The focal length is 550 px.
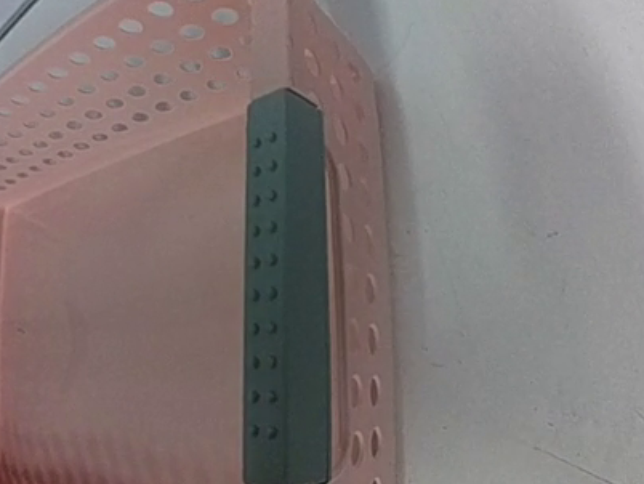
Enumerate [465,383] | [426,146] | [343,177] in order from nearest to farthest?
[343,177]
[465,383]
[426,146]

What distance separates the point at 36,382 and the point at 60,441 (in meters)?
0.041

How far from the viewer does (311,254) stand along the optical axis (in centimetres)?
10.6

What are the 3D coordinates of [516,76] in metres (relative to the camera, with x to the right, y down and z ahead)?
(0.067, -0.057, 0.176)

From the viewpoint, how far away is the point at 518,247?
0.546 feet

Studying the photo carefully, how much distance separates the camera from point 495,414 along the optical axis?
16.0 centimetres

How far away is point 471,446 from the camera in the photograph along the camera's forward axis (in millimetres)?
161

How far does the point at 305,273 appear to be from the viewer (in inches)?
4.07

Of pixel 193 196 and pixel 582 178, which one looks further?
pixel 193 196

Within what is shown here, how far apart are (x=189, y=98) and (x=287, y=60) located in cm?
11.3

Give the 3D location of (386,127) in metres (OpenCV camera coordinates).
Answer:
(0.024, -0.042, 0.198)

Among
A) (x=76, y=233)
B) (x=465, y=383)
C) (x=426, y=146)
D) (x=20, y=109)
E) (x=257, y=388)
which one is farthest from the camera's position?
(x=76, y=233)

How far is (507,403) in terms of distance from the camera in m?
0.159

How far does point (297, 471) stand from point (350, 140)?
95 millimetres

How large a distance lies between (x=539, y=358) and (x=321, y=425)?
0.291 ft

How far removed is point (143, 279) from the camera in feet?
0.777

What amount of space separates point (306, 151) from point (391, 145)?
92 millimetres

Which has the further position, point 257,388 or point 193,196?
point 193,196

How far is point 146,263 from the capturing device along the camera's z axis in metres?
0.238

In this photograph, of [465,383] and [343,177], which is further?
[465,383]

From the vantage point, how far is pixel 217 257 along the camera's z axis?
0.217m

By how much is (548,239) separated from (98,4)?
0.537 ft

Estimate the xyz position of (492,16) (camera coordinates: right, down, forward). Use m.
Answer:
(0.063, -0.082, 0.183)
